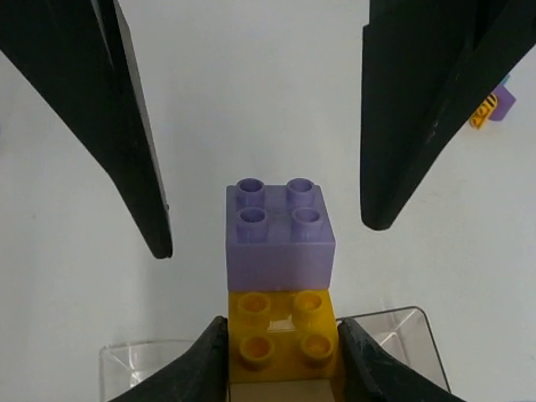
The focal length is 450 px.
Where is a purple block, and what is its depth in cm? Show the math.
Pixel: (280, 239)
Edge pixels: (226, 235), (333, 235)
Size in the image = 333 - 226 = 107 px
Actual size ≈ 3.1 cm
Depth = focal length · actual size / size in the image = 450 · 3.1 / 107 = 13.0 cm
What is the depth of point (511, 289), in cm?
42.1
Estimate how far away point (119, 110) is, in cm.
8.5
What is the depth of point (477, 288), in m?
0.418
